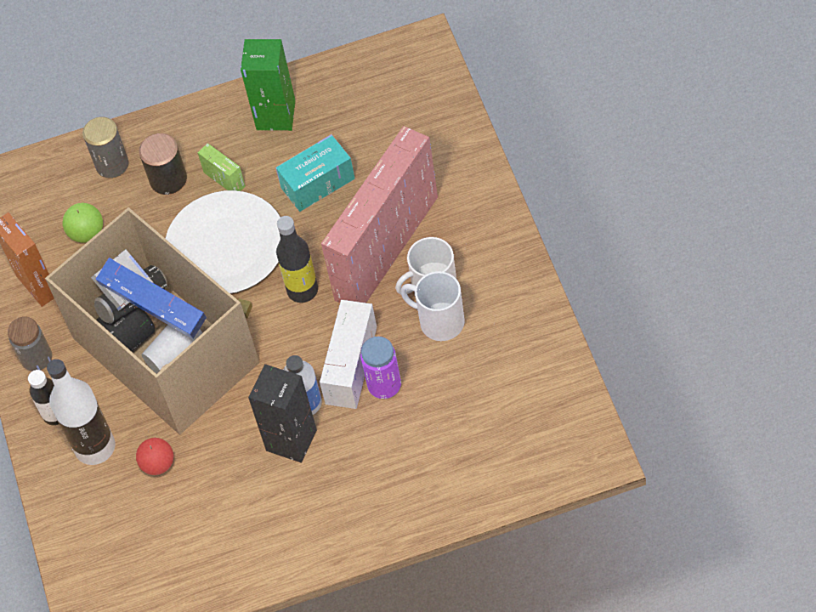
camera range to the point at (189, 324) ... 3.7 metres
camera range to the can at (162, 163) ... 4.0 metres
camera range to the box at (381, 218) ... 3.8 metres
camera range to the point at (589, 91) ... 4.9 metres
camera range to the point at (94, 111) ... 5.0 metres
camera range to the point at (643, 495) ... 4.4 metres
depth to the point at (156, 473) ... 3.7 metres
